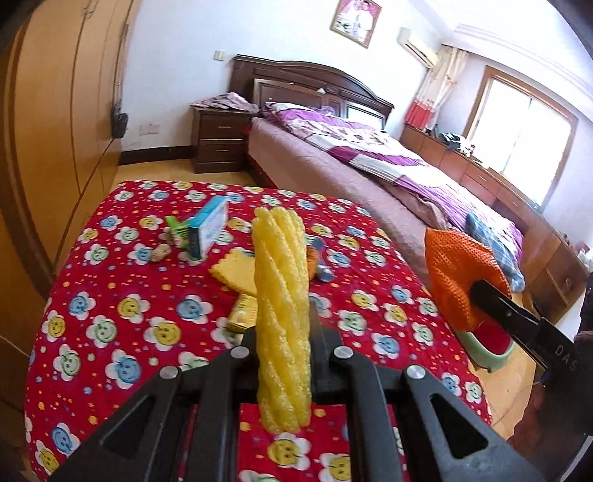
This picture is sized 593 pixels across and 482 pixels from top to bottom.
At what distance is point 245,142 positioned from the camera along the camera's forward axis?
171.2 centimetres

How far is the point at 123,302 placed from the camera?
205 millimetres

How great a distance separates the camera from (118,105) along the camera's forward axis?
99.8 centimetres

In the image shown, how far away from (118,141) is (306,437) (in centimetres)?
198.3

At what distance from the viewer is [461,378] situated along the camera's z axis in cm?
22.0

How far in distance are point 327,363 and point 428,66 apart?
389.4cm

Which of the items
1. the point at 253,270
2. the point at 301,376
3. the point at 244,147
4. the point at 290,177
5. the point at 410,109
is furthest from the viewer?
the point at 410,109

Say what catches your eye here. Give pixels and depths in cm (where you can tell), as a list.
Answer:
- orange net (458,274)
- yellow foam net (281,300)
- green wrapper (178,230): 31.1 cm
- bed (374,159)
- bin (489,350)
- wooden wardrobe (50,128)

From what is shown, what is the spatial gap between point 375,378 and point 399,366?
220mm

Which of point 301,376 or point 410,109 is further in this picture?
point 410,109

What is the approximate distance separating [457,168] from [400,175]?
7.395ft

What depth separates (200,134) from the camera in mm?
1494

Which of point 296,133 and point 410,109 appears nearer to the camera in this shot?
point 296,133

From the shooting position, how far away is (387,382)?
6.5cm

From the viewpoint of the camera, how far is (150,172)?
5.033 feet

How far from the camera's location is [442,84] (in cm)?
233.7

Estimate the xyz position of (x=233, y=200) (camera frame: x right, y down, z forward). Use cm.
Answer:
(-11.8, -7.5, 42.3)

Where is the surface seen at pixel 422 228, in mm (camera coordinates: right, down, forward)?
(489, -51, 816)
